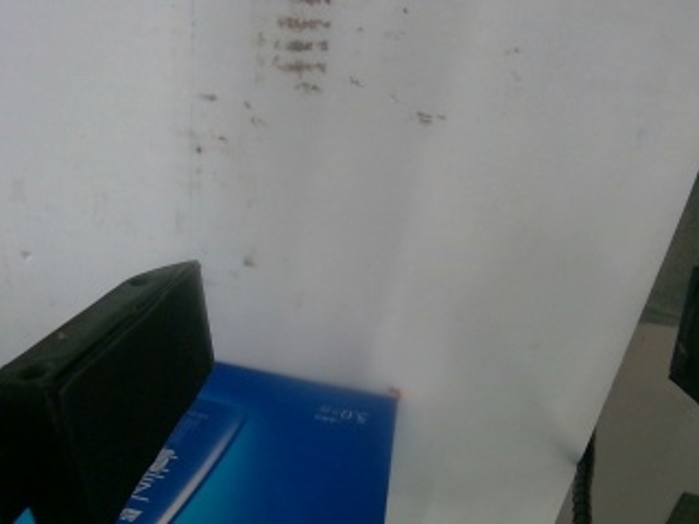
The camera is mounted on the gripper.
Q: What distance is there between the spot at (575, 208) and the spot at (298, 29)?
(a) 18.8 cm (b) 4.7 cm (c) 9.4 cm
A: (a) 18.8 cm
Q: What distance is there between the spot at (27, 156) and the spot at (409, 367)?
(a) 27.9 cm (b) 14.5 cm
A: (a) 27.9 cm
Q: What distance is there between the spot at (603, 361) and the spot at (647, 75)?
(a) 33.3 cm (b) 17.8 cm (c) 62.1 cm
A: (b) 17.8 cm
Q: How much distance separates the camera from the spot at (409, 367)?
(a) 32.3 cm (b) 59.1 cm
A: (a) 32.3 cm
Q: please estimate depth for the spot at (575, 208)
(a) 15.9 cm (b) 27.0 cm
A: (b) 27.0 cm
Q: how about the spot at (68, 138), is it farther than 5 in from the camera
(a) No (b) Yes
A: (b) Yes
